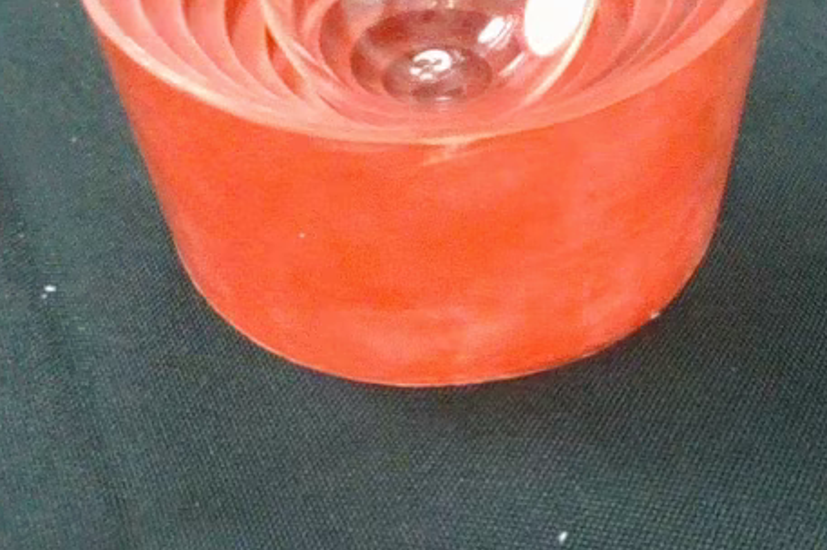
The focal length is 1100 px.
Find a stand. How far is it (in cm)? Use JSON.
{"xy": [431, 208], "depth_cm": 13.2}
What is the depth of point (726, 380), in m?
0.159
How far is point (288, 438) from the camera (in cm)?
15.5
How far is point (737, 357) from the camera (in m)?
0.162
